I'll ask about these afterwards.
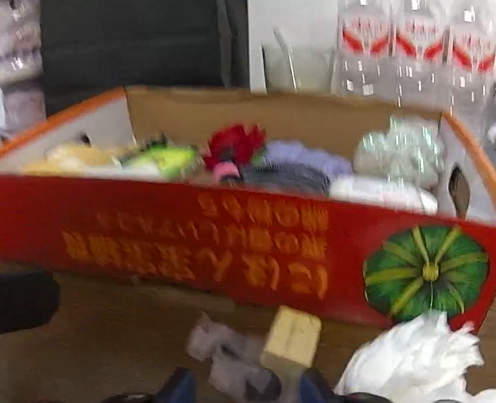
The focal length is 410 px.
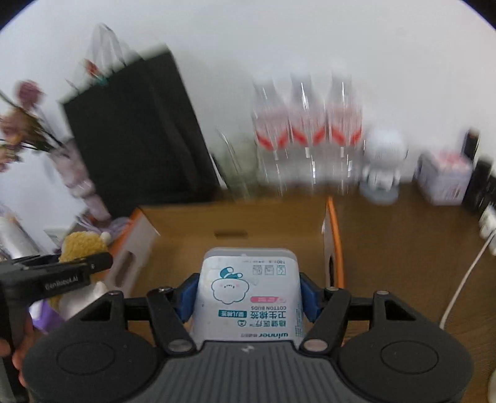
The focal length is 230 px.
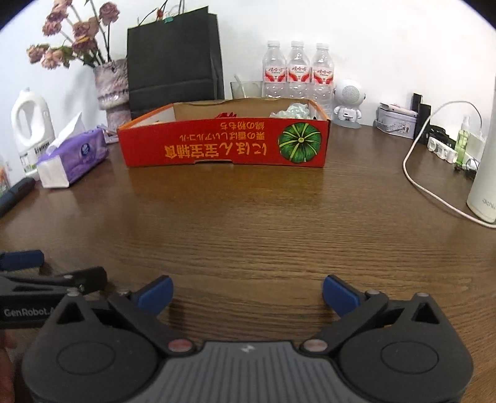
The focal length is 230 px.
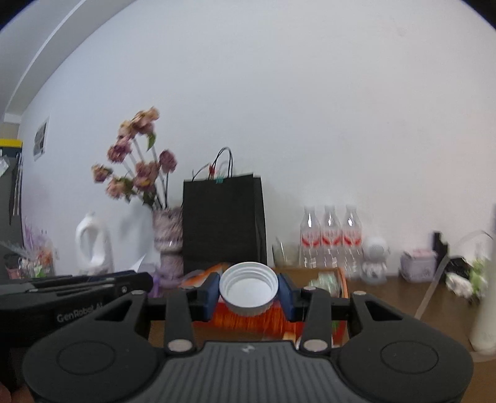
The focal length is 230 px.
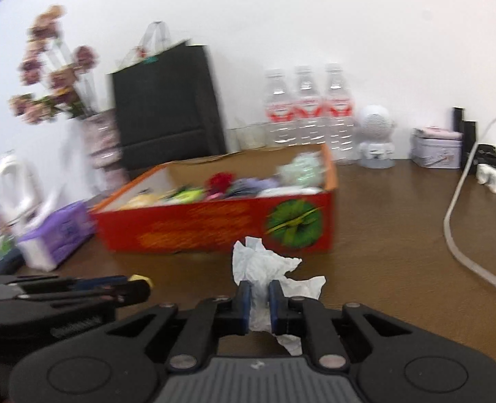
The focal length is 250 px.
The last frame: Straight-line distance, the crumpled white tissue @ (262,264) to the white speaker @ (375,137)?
Somewhere around 17.4 in.
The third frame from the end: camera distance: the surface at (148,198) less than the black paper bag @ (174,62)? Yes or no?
Yes.
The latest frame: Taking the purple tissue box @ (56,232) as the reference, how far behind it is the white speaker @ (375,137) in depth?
Approximately 5.0 in.
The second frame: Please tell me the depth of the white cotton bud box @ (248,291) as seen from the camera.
4.4 in or so.
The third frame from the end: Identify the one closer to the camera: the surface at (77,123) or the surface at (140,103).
It's the surface at (77,123).
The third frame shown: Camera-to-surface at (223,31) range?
Estimated at 18.4 in.
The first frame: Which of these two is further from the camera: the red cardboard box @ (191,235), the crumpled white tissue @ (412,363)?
That's the red cardboard box.
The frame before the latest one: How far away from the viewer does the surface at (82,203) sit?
Close to 42.9 in.
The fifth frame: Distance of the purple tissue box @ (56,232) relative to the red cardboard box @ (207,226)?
Best guess: 11.4 in.
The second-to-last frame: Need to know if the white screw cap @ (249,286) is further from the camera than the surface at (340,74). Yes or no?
No.
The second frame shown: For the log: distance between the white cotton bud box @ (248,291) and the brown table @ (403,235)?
Around 12.8 in.
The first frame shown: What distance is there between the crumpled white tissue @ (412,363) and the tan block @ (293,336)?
Best guess: 2.6 in.
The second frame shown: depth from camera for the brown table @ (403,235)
The brown table @ (403,235) sits about 12.4 in away.
